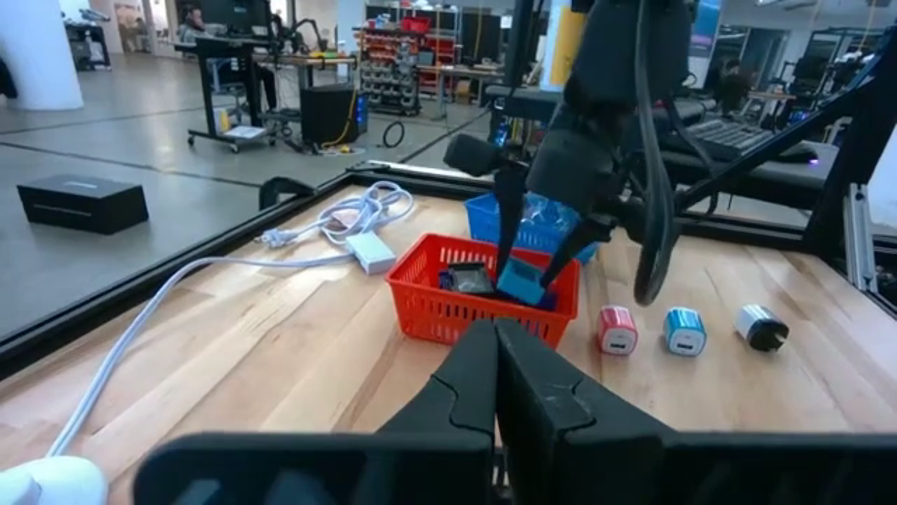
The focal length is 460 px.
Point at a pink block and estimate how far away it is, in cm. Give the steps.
Position in the image: (615, 330)
Edges: (618, 306), (618, 355)
Apparent span = 355 - 306 = 49 px
Real span ~ 4.2 cm
Depth = focal length * real span / apparent span = 460 * 4.2 / 49 = 39.4 cm
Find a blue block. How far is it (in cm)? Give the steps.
Position in the image: (684, 333)
Edges: (684, 307), (684, 355)
Apparent span = 355 - 307 = 48 px
Real span ~ 4.2 cm
Depth = focal length * real span / apparent span = 460 * 4.2 / 48 = 40.2 cm
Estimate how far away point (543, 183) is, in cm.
30.8
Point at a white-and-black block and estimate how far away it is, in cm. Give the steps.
Position in the image: (760, 327)
Edges: (746, 341), (773, 315)
Apparent span = sqrt((773 - 746)**2 + (341 - 315)**2) = 37 px
Real span ~ 3.3 cm
Depth = focal length * real span / apparent span = 460 * 3.3 / 37 = 41.0 cm
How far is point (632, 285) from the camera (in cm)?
51.6
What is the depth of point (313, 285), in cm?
46.3
